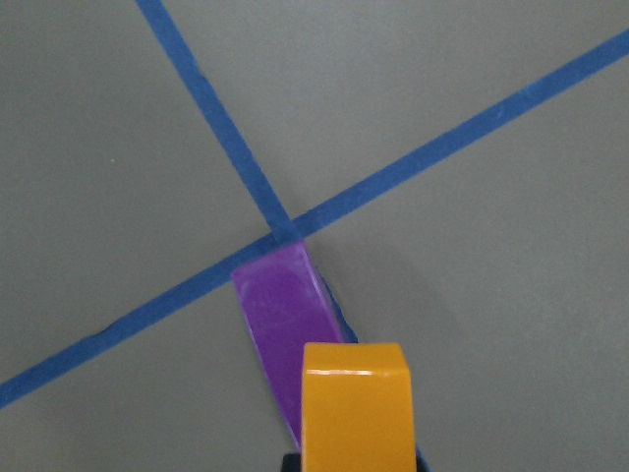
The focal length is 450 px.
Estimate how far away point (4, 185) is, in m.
0.21
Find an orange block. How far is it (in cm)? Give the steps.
Pixel: (357, 402)
Endpoints: (302, 407), (412, 407)
Size in pixels = 412 - 302 = 110 px
Actual size ~ 3.0 cm
Distance = focal length * actual size / size in pixels = 450 * 3.0 / 110 = 12.3 cm
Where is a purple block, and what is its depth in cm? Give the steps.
Pixel: (280, 289)
Endpoints: (260, 358), (339, 328)
Size in pixels = sqrt((339 - 260)**2 + (358 - 328)**2) = 85 px
Actual size ~ 3.3 cm
Distance = focal length * actual size / size in pixels = 450 * 3.3 / 85 = 17.5 cm
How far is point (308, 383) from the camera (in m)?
0.13
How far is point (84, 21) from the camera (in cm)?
20.6
